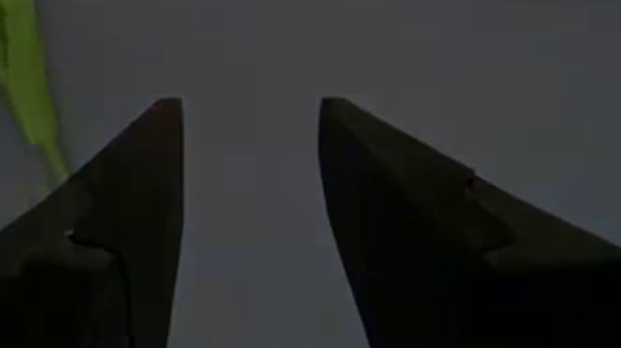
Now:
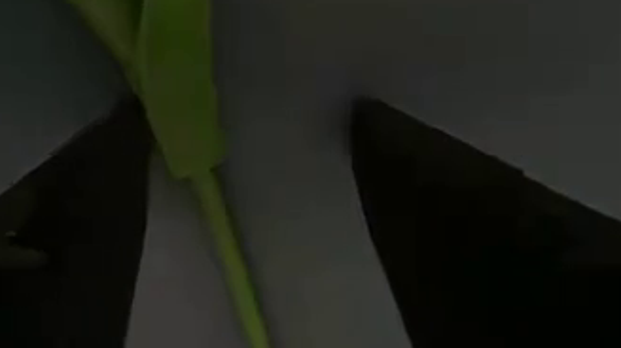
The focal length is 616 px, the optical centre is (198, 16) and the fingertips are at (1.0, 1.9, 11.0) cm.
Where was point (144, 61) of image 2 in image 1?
[11, 79]
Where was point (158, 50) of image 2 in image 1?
[17, 73]
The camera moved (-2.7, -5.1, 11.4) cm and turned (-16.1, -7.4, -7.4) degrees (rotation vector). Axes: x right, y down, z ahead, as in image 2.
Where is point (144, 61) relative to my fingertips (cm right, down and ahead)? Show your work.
In image 1: (11, 79)
Lens distortion: small
Without the rotation = (11, 79) rotated by (16.1, 7.4, 7.4) degrees = (98, -114)
Shift in y = -114 − 61 = -175 px
Pixels from centre = -114 − 16 = -130 px
Depth = (focal length × move down − pixels from centre × move ahead) ÷ shift = (616 × (-5.1) − (-130) × 11.4) ÷ (-175) = (-3141.6 − (-1482)) ÷ (-175) = -1659.6 ÷ (-175) = 9.5 cm
Right of the camera = (x − centre x) × depth ÷ focal length = (144 − 198) × 9.5 ÷ 616 = -0.8 cm
Down from the camera = (y − centre y) × depth ÷ focal length = (61 − 16) × 9.5 ÷ 616 = 0.7 cm
From the fingertips = (right, down, depth) − fingertips = (-0.8, 0.7, 9.5) − (1.0, 1.9, 11.0) = (-1.8, -1.2, -1.5) cm
If I closed now, would that point be between the fingertips? maybe
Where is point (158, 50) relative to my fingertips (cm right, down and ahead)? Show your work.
In image 1: (17, 73)
Lens distortion: small
Without the rotation = (17, 73) rotated by (16.1, 7.4, 7.4) degrees = (104, -119)
Shift in y = -119 − 50 = -169 px
Pixels from centre = -119 − 16 = -135 px
Depth = (focal length × move down − pixels from centre × move ahead) ÷ shift = (616 × (-5.1) − (-135) × 11.4) ÷ (-169) = (-3141.6 − (-1539)) ÷ (-169) = -1602.6 ÷ (-169) = 9.5 cm
Right of the camera = (x − centre x) × depth ÷ focal length = (158 − 198) × 9.5 ÷ 616 = -0.6 cm
Down from the camera = (y − centre y) × depth ÷ focal length = (50 − 16) × 9.5 ÷ 616 = 0.5 cm
From the fingertips = (right, down, depth) − fingertips = (-0.6, 0.5, 9.5) − (1.0, 1.9, 11.0) = (-1.6, -1.4, -1.5) cm
If I closed now, would that point be between the fingertips? no
